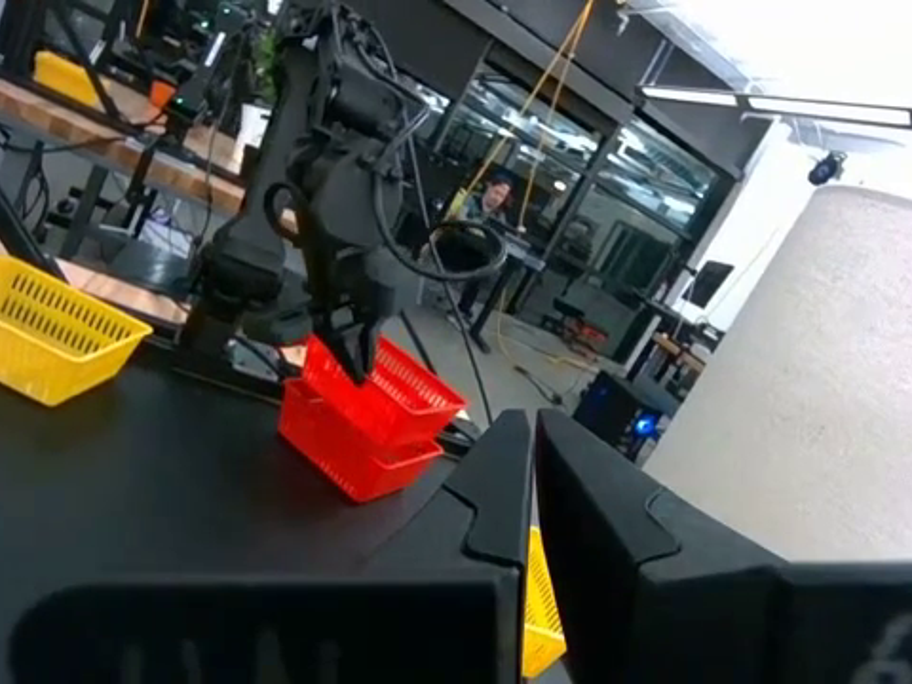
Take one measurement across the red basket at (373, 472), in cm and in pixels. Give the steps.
Physical size ≈ 14.9 cm
Opposite edges: (280, 420), (413, 480)
Apparent size = √((413 − 280)² + (480 − 420)²) = 146 px
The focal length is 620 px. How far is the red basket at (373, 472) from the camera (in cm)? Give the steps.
Distance from the camera = focal length × physical size ÷ apparent size = 620 × 14.9 ÷ 146 = 63.3 cm
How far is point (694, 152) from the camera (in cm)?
476.6
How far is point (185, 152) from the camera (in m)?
1.586
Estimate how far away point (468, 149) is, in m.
4.592
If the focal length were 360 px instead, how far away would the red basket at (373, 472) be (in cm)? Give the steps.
Distance from the camera = focal length × physical size ÷ apparent size = 360 × 14.9 ÷ 146 = 36.7 cm
